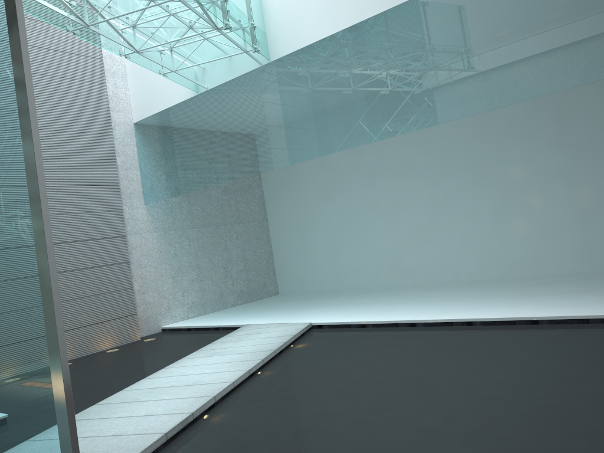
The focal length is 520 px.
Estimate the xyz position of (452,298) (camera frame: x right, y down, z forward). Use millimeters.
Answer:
(1530, 912, 5307)

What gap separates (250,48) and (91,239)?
2.77 m

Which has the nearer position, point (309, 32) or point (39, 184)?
point (39, 184)

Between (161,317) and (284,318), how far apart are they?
1893mm

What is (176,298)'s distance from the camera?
271 inches

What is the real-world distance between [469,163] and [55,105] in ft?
16.0

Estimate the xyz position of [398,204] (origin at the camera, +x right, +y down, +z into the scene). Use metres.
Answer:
(1.30, -0.05, 7.04)

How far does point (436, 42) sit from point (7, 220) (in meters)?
3.37

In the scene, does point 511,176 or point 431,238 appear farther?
point 431,238

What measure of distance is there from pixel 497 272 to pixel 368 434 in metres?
4.50

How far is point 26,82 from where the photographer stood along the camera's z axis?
2038 mm

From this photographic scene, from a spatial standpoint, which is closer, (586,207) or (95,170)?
(586,207)

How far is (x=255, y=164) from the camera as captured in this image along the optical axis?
18.1 ft

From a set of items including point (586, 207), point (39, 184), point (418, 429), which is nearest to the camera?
point (39, 184)

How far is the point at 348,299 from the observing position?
253 inches

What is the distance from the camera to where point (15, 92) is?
211 cm

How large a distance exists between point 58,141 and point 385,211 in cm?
416

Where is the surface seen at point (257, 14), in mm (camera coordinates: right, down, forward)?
(-438, -1907, 5140)

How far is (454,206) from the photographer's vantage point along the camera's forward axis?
6.56 m

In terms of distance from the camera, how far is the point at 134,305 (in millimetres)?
6198

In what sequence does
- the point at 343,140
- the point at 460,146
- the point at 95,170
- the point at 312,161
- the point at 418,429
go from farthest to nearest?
the point at 312,161 → the point at 460,146 → the point at 95,170 → the point at 343,140 → the point at 418,429

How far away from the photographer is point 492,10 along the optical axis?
12.9ft

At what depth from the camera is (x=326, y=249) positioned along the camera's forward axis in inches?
308
